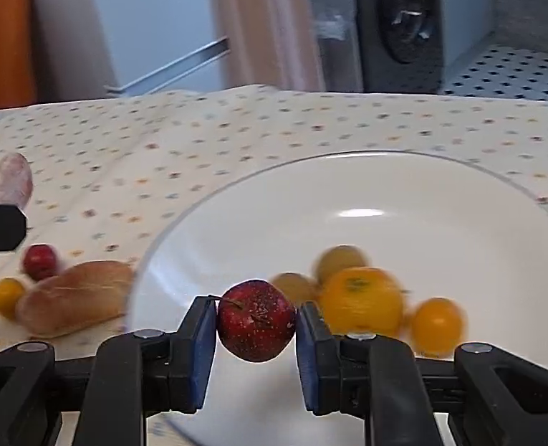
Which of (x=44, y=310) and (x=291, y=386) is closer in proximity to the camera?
(x=291, y=386)

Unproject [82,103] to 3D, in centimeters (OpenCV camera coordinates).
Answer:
(-22.3, -13.6, 58.3)

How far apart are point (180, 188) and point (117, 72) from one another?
73.6 cm

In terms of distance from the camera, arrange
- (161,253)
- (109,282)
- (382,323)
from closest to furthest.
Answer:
(382,323) → (161,253) → (109,282)

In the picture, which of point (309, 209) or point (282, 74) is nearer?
point (309, 209)

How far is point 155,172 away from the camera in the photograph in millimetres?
414

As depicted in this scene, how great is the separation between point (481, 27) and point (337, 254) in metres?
2.494

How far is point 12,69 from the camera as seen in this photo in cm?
100.0

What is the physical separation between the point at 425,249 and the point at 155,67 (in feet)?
3.128

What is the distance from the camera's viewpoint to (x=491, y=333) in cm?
22.5

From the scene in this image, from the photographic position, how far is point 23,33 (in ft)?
3.255

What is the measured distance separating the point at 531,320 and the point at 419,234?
8.8 centimetres

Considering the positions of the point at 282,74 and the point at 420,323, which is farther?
the point at 282,74

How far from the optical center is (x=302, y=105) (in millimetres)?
476

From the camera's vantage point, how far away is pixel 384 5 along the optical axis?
1.646m

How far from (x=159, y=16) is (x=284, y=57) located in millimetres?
350

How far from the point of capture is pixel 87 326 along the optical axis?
28.1 cm

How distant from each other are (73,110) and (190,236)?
0.363 m

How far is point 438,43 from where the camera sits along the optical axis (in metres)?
2.013

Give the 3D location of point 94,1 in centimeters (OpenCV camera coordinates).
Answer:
(-35.0, -42.6, 93.6)

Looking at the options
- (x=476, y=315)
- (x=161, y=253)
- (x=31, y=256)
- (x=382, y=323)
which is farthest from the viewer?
(x=31, y=256)

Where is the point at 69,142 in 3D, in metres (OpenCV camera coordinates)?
(-0.201, -0.077, 0.494)

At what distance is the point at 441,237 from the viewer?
279mm
